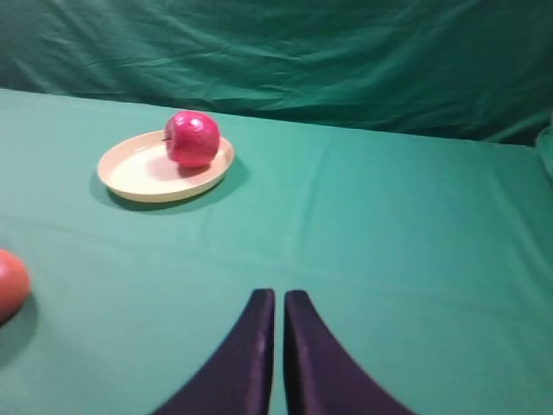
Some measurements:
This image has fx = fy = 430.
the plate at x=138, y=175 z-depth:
60.0 cm
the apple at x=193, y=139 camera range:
55.8 cm
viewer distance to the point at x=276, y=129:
71.2 cm
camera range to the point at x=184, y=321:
39.4 cm
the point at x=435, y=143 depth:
65.9 cm
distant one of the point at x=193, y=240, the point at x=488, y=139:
the point at x=488, y=139
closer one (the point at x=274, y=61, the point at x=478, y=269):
the point at x=478, y=269
